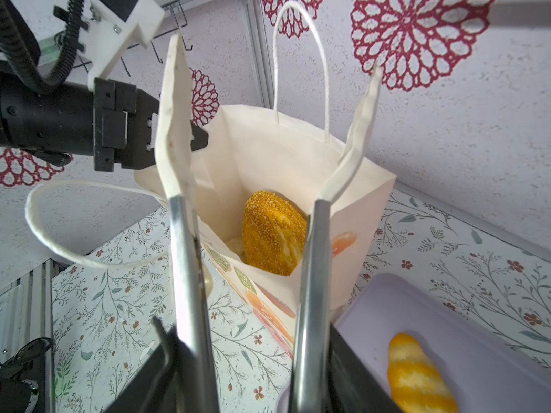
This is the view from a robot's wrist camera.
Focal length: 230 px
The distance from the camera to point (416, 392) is 277 mm.
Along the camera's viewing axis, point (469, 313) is 357 mm out.
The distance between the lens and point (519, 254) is 402 mm.
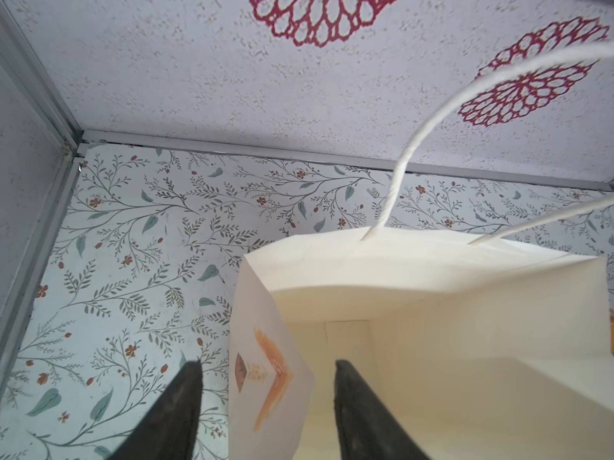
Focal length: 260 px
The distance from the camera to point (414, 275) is 206 mm.
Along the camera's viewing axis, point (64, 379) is 264 mm out.
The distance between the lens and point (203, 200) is 404 mm.
